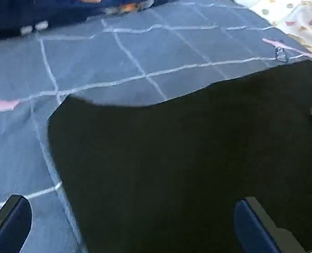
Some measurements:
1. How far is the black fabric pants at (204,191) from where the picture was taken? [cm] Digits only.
24.5
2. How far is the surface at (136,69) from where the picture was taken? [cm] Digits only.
38.7
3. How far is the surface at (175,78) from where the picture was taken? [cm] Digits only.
39.2
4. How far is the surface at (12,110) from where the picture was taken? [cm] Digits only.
28.6
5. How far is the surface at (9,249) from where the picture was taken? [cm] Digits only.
8.3
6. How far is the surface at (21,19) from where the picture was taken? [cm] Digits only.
38.2
